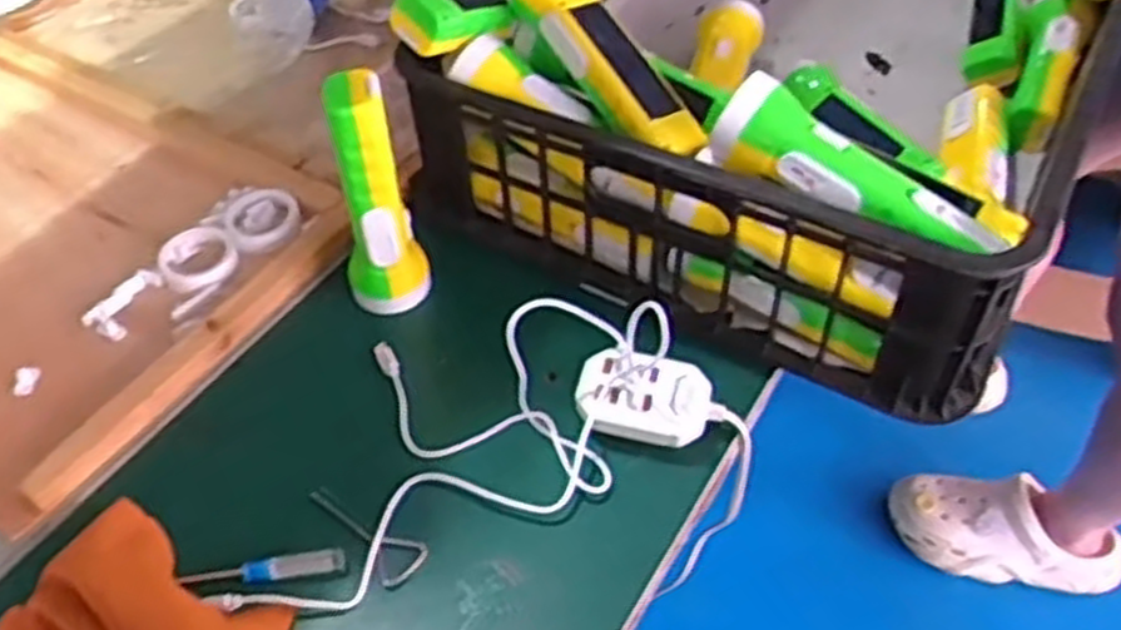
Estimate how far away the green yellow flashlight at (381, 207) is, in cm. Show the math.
Endpoints: (339, 71), (399, 314)
True size ~ 15.9 cm
Size in pixels = sqrt((399 - 339)**2 + (314 - 71)**2) = 250 px
Focal length ~ 970 px
Distance = focal length * true size / size in pixels = 970 * 15.9 / 250 = 61.7 cm
